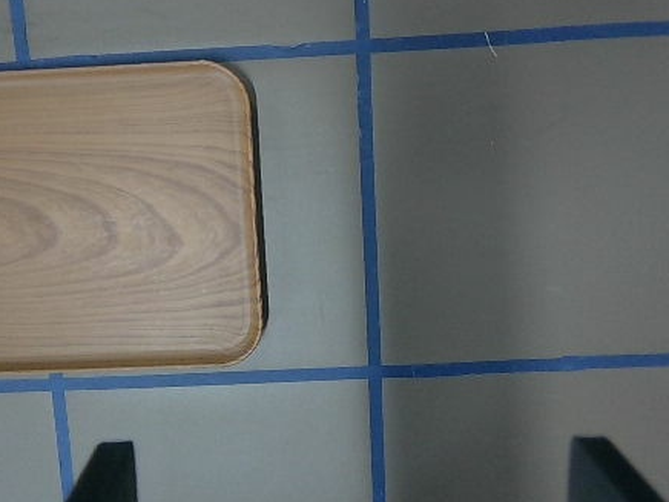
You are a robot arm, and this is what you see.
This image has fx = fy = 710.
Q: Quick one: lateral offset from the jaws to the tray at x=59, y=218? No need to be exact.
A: Left by 19 centimeters.
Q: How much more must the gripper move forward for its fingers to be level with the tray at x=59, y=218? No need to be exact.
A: 37 centimeters.
